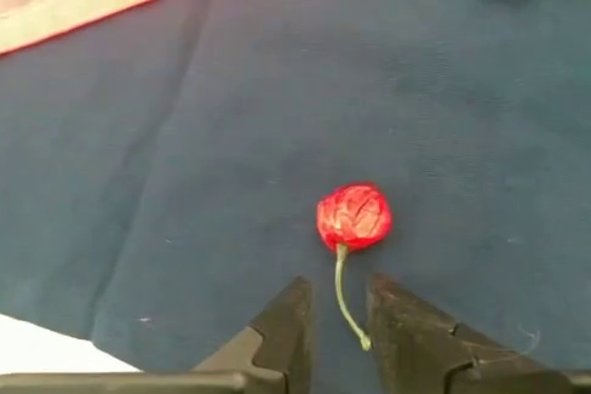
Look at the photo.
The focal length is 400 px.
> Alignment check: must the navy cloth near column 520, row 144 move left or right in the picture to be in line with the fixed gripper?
left
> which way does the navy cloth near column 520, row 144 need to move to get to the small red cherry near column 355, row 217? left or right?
left
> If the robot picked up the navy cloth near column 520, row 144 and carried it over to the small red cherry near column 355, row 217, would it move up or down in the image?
down
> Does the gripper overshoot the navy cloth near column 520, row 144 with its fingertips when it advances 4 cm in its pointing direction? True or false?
true
